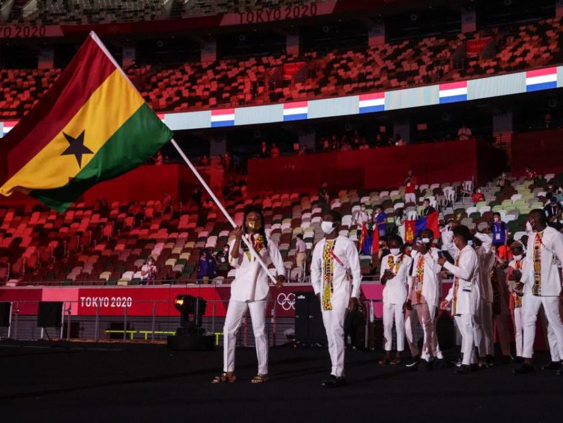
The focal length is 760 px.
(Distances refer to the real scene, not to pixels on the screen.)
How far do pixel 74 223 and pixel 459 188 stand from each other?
15.3 m

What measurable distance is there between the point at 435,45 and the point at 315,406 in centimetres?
2770

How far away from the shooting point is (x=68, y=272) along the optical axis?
26393mm

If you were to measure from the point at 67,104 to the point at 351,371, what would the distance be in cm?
507

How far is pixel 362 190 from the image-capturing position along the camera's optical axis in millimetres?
27856

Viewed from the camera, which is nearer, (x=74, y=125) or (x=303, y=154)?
(x=74, y=125)

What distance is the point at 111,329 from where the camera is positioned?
22.1 meters

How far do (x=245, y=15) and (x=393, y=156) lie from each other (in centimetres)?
1162

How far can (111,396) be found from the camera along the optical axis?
6979mm

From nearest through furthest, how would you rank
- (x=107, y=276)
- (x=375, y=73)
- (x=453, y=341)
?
(x=453, y=341) → (x=107, y=276) → (x=375, y=73)

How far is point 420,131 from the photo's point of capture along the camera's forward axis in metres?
33.9

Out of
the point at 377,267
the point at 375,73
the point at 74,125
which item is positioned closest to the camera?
the point at 74,125

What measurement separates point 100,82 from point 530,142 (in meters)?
19.8

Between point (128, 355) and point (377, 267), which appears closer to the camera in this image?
point (128, 355)

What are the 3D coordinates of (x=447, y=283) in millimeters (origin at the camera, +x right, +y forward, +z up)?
(3799, 17304, -1651)

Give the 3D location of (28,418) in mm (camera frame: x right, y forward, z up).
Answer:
(-1853, 5575, -1512)

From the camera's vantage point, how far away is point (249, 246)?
841 centimetres

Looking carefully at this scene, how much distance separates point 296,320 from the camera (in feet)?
53.7

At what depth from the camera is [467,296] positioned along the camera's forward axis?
9532 mm

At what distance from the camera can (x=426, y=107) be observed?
94.5 ft

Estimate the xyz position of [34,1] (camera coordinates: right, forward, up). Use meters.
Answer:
(-13.11, 40.37, 11.13)

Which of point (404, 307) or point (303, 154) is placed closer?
point (404, 307)

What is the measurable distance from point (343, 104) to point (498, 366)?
66.1ft
